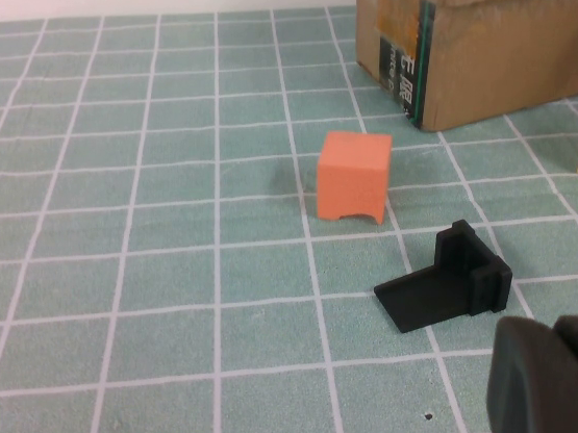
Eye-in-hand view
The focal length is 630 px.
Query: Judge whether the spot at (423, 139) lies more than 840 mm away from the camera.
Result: No
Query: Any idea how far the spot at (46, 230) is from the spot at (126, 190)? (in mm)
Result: 50 mm
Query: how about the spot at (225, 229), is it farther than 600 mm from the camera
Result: No
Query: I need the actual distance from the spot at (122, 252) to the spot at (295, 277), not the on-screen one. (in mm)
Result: 94 mm
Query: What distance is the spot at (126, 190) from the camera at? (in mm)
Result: 377 mm
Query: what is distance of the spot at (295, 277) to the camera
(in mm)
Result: 315 mm
